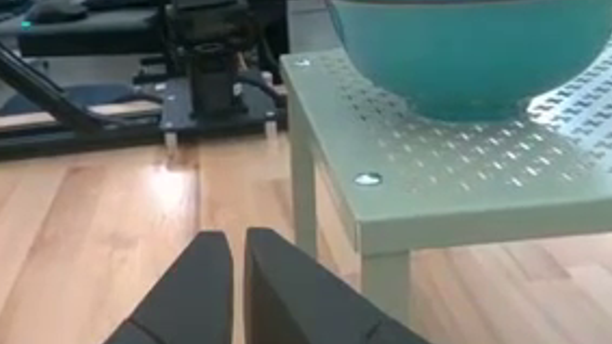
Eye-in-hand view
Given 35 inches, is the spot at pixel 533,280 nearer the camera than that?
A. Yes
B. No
A
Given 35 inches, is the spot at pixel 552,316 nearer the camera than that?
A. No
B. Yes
B
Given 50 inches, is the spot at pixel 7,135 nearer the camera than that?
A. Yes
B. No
A
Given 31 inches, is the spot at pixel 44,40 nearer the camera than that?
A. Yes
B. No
B
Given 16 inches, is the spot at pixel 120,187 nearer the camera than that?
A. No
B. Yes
A
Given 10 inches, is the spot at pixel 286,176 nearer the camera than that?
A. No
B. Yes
A
